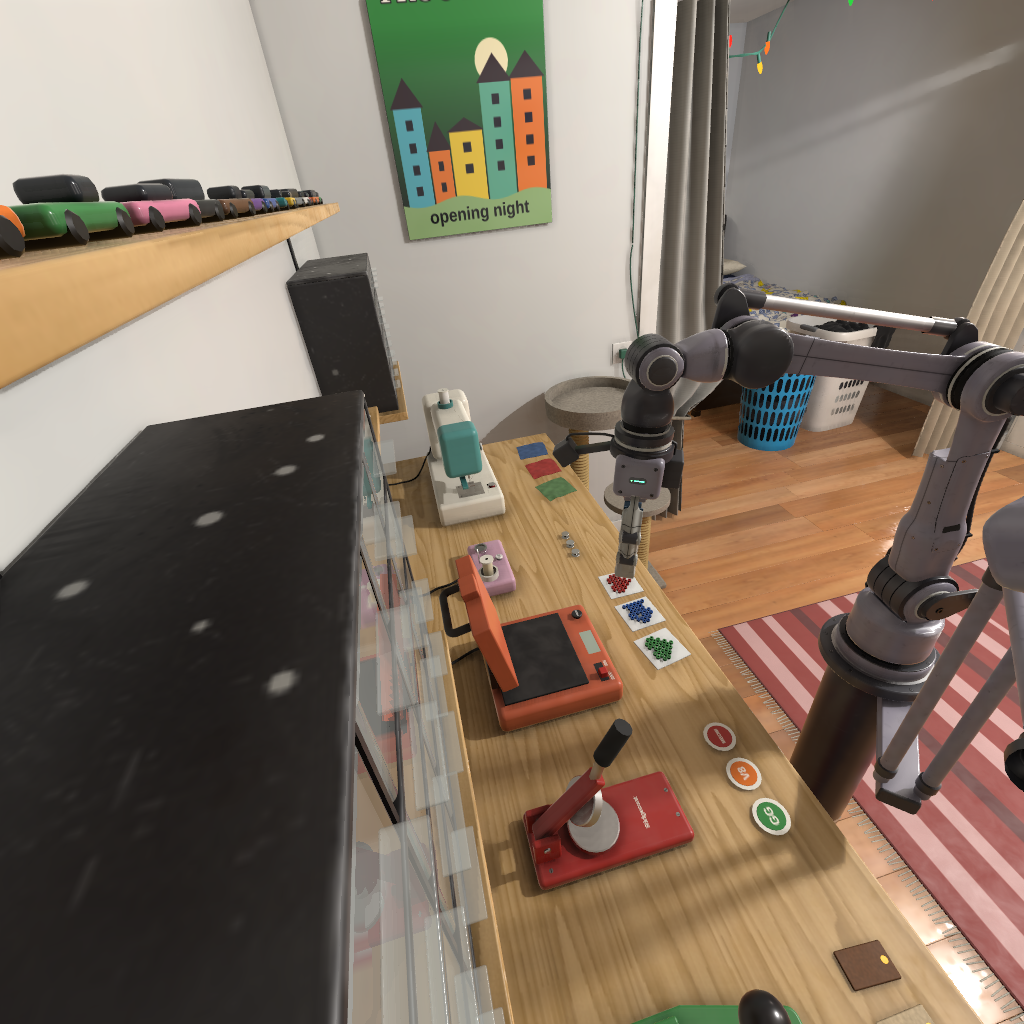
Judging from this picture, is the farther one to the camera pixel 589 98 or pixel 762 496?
pixel 762 496

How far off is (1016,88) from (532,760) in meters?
4.244

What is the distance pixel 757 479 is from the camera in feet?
9.528

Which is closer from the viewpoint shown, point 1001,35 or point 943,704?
point 943,704

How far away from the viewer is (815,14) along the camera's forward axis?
370.5 cm

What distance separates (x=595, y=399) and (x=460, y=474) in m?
0.827

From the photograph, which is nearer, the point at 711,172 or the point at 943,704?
the point at 943,704

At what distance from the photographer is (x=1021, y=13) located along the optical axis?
8.529 feet

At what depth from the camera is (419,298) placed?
5.822 ft

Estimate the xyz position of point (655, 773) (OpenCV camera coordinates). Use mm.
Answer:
(223, 407, 771)

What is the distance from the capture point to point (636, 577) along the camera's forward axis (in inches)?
46.20

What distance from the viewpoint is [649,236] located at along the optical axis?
183.6 cm

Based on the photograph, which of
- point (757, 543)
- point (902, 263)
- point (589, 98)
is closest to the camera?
point (589, 98)

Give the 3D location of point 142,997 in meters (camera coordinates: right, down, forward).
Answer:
(-0.072, 0.095, 0.097)

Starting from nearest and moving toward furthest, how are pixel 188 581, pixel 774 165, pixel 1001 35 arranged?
pixel 188 581 → pixel 1001 35 → pixel 774 165

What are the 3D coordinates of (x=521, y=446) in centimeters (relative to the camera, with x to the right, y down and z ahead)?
(3.4, -23.8, 179.9)

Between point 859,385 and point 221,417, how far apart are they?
3.800 meters

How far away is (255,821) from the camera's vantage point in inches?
4.84

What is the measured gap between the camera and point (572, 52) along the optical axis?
4.970 feet

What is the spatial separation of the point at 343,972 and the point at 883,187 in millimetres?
4905

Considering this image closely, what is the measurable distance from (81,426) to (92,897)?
0.960 ft

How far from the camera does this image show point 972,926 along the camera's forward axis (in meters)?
1.186

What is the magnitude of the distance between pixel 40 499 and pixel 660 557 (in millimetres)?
2369
